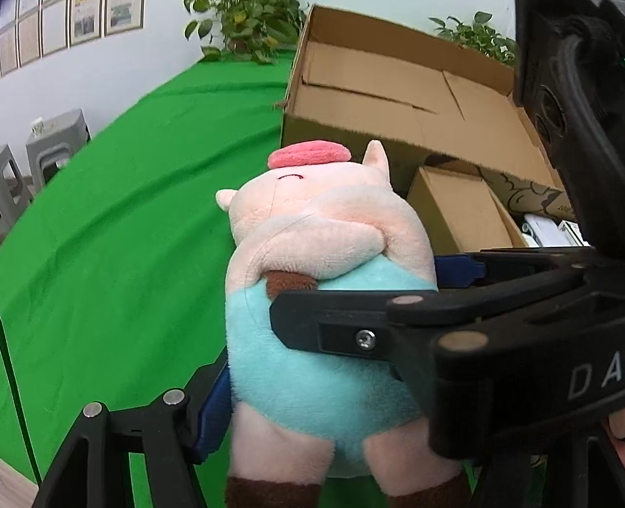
how much behind point (348, 260) is the large open cardboard box located at (409, 112)
Measure in m. Tell me briefly. Approximately 0.267 meters.
Depth estimate for the smaller cardboard box located at (463, 210), please. Measure in m. Answer in a sentence. It's roughly 0.228 meters from the lens.
How far is the plush pig located at (319, 391) from me, looking through this camera? Measure in m. Answer in a sentence. I'd estimate 0.083 meters.
Point (525, 192) vs point (149, 114): is the first one nearer the camera? Yes.
What's the spatial distance between the plush pig located at (319, 391) and the smaller cardboard box located at (463, 210)? Measure in m. Tell me briefly. 0.205 meters
I'd like the distance from the camera to point (333, 40). Measure in m. Tell me briefly. Estimated at 0.411 meters.
How far off is the large open cardboard box located at (409, 112) from point (333, 40)? Measure in m. Tell me briefly. About 0.195 meters, straight-line.
